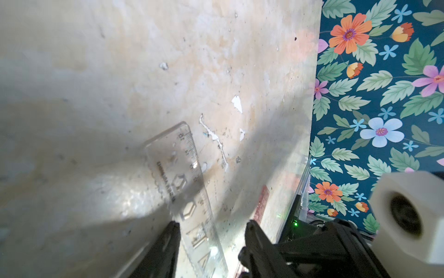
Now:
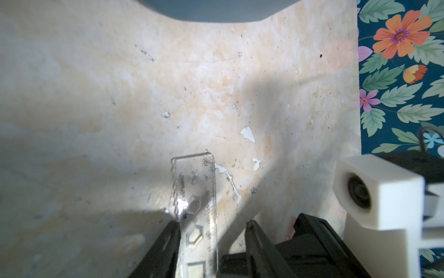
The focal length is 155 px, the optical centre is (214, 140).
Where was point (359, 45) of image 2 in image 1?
[320, 38]
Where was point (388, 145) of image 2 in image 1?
[329, 128]
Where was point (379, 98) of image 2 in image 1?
[328, 88]
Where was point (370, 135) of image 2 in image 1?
[317, 119]
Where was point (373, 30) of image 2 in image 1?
[331, 26]
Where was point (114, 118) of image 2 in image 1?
[104, 57]
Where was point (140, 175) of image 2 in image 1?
[136, 133]
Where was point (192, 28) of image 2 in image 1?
out of view
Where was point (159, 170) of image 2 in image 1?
[156, 130]
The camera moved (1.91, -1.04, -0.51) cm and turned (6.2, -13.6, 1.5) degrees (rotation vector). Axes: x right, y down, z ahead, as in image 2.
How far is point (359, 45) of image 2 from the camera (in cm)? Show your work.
Same point in image 1: (320, 38)
Lens distortion: small, but non-square pixels can throw off triangulation
Estimated depth ≈ 38.4 cm
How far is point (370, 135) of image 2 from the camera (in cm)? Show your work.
Same point in image 1: (317, 119)
Lens distortion: small
Without the rotation = (317, 119) rotated by (-6.2, 13.6, -1.5) degrees = (379, 129)
Parallax in x = 379 − 370 = 9 px, too small to triangulate
Estimated depth ≈ 42.8 cm
